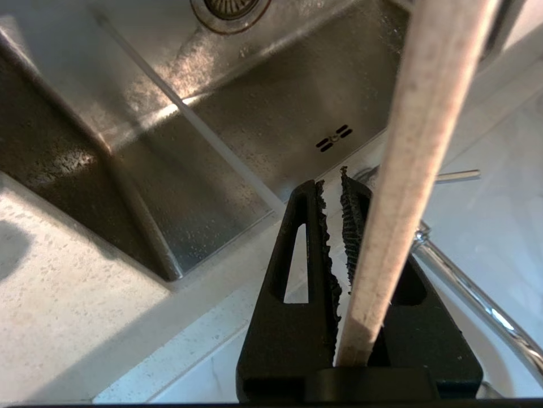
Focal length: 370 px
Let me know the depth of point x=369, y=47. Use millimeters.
Roughly 524 millimeters from the viewpoint.
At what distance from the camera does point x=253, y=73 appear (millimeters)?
The depth is 520 millimeters.
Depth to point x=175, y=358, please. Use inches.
I'd say 17.8 inches.
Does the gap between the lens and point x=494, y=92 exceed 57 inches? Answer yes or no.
No.
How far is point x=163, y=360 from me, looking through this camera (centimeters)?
I'd estimate 45.1 centimeters.
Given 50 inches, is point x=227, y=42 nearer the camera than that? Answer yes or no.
Yes.
